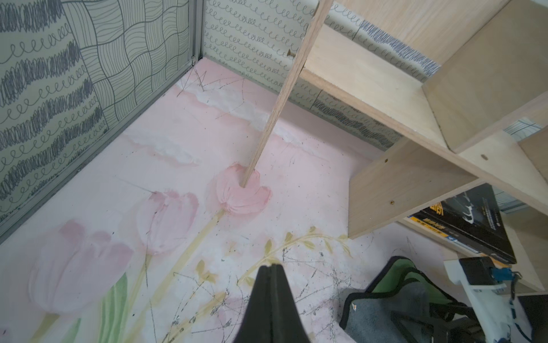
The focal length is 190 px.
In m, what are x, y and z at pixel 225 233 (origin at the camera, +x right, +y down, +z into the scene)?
(-0.079, 0.105, 0.330)

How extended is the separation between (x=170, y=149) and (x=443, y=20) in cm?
45.8

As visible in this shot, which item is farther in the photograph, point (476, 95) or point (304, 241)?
point (304, 241)

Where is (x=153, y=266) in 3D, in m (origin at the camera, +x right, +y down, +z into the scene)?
(-0.169, 0.133, 0.275)

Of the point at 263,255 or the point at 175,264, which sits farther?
the point at 263,255

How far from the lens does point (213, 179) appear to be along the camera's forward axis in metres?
0.376

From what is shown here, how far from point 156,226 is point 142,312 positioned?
0.346 feet

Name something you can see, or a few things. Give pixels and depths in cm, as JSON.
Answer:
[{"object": "mat", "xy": [177, 149], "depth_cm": 38.3}]

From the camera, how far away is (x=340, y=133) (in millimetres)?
590

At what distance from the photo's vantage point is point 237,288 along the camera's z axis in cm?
29.5

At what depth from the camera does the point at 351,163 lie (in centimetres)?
53.4

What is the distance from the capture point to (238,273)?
0.306m

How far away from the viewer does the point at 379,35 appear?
0.457 metres

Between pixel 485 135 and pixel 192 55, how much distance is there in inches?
26.36

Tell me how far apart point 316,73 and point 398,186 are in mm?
255

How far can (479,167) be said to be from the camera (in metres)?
0.211

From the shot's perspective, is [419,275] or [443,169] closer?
[443,169]

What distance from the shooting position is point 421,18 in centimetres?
24.3
